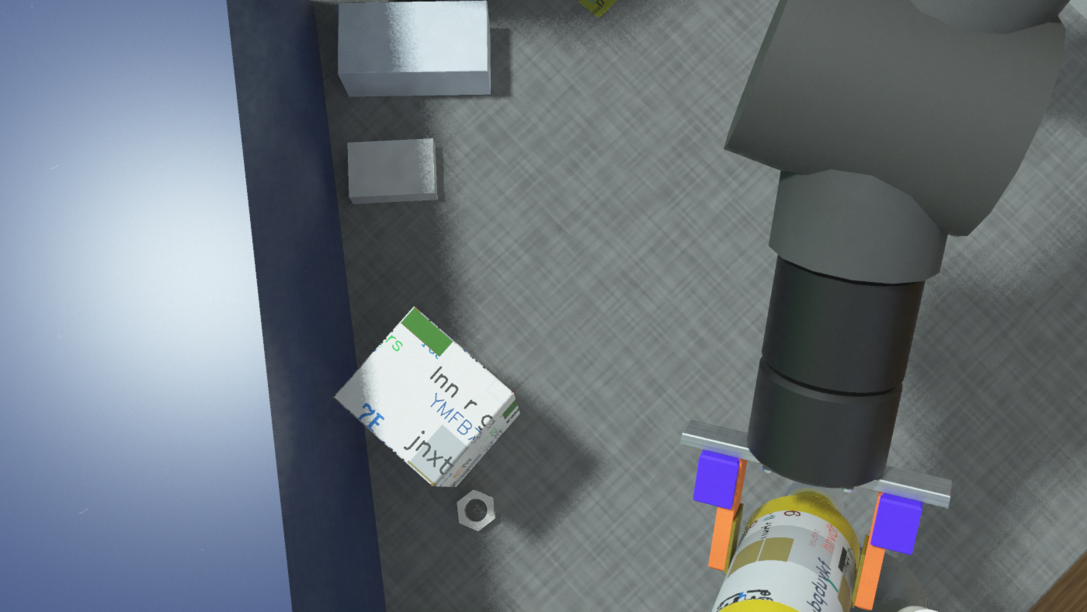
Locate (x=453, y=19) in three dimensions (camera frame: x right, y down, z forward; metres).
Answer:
(-0.066, -0.208, 0.875)

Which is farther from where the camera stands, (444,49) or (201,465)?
(444,49)

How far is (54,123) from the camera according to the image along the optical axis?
59.6 cm

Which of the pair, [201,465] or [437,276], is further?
[437,276]

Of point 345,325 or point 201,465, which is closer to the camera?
point 201,465

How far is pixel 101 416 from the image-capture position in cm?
57.4

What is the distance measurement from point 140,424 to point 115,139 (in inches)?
5.57

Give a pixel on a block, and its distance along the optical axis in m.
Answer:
(414, 48), 0.871 m

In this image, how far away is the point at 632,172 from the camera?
0.91 metres

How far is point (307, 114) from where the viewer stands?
0.82 meters

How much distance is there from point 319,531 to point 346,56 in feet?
1.22

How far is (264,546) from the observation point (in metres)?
0.56

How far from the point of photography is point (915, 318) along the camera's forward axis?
0.49 metres

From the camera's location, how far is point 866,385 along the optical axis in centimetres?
48.6

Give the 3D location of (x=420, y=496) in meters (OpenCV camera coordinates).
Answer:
(-0.089, 0.139, 0.875)

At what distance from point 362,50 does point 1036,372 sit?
0.55m

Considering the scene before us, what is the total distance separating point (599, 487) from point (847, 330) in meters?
0.42

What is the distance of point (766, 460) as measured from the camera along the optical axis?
0.51 meters

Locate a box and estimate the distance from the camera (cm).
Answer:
(429, 401), 69.6 cm
